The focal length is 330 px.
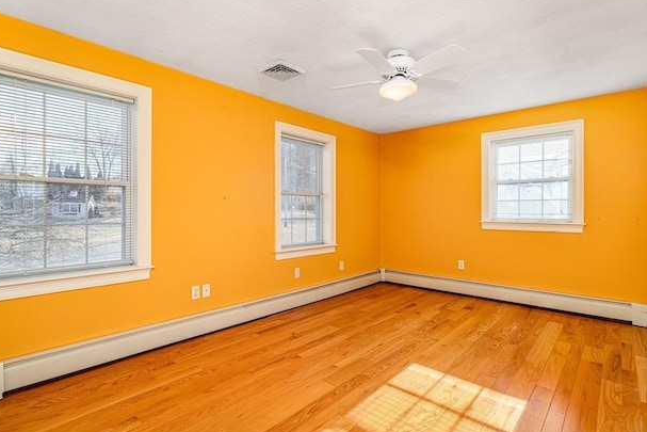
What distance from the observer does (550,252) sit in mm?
4039

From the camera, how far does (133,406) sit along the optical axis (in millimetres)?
2073

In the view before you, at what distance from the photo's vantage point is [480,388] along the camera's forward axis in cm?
230

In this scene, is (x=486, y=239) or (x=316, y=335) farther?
(x=486, y=239)

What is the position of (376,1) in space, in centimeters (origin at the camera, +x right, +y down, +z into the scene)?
(33, -132, 202)

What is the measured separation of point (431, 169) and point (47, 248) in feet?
15.1

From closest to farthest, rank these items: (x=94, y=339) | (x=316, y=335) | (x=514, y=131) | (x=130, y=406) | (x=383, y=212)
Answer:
(x=130, y=406), (x=94, y=339), (x=316, y=335), (x=514, y=131), (x=383, y=212)

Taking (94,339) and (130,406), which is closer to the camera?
(130,406)

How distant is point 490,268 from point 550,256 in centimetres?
72

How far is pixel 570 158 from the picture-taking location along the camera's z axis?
154 inches

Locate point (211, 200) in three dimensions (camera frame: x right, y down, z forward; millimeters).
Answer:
(-1116, -160, 3302)

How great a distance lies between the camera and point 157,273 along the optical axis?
9.57 ft

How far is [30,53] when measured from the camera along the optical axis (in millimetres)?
2285

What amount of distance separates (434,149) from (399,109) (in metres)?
1.14

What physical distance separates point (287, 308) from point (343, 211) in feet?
5.51

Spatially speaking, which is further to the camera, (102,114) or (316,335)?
(316,335)

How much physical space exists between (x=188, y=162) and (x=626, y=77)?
4.29m

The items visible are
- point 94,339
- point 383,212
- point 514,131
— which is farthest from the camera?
point 383,212

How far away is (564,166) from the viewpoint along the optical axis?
398 centimetres

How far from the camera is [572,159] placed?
3.87 metres

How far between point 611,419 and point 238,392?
2.29m

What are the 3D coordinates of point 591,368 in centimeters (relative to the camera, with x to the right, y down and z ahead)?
(207, 118, 255)

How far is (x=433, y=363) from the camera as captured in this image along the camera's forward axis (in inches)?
105
